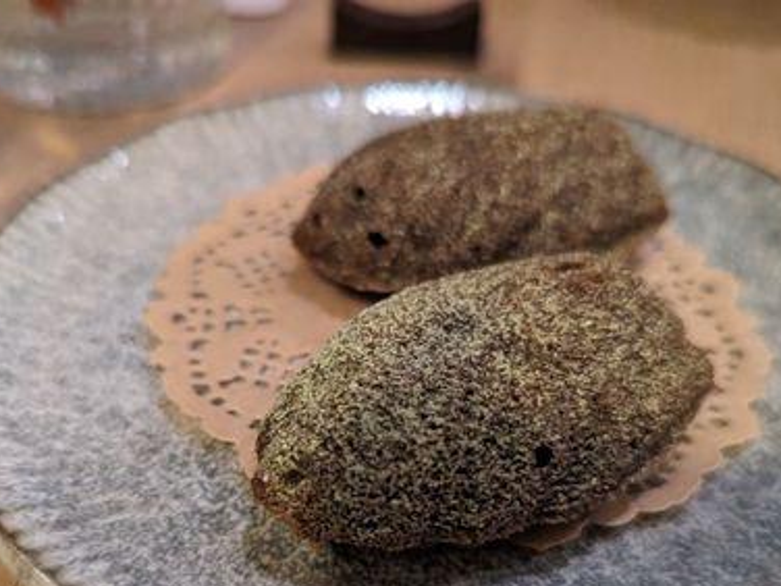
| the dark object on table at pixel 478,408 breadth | 40 millimetres. |
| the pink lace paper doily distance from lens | 288 millimetres. |
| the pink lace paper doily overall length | 117 millimetres. |
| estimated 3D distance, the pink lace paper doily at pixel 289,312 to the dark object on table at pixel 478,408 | 71 millimetres. |
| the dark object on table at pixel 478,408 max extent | 69 millimetres. |
